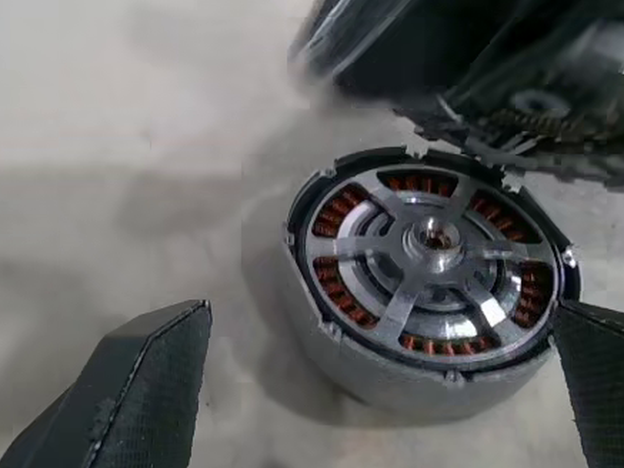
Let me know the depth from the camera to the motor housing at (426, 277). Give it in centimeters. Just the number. 16.2
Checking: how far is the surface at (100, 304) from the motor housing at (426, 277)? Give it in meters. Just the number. 0.102
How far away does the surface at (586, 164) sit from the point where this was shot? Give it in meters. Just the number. 0.150
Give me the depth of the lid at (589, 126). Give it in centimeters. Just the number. 13.4
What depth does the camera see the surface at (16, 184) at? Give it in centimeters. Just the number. 21.0
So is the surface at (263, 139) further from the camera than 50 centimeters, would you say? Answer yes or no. no
